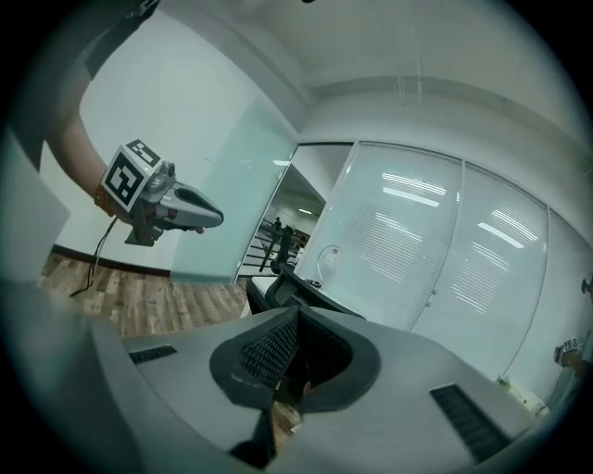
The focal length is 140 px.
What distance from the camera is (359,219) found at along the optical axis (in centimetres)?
116.3

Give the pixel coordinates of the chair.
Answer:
(279,290)

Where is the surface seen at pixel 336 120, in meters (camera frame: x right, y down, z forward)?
(0.530, -1.591, 1.556)

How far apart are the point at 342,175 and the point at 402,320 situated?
55.24 inches

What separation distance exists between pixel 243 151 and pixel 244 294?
1904mm

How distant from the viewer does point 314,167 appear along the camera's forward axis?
2.347m

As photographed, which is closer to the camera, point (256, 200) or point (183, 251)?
point (183, 251)

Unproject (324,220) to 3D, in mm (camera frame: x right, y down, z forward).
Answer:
(261, -157, 1345)

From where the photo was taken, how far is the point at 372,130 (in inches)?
48.93

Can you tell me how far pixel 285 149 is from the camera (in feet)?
5.808

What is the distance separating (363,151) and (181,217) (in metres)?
1.679

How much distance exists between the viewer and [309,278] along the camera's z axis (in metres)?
1.279

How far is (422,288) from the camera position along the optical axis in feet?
2.510

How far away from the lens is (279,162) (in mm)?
1787

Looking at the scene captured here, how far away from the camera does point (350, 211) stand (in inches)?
48.10

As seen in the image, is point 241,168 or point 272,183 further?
point 272,183

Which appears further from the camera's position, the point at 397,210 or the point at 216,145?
the point at 216,145

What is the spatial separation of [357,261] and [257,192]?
4.711ft
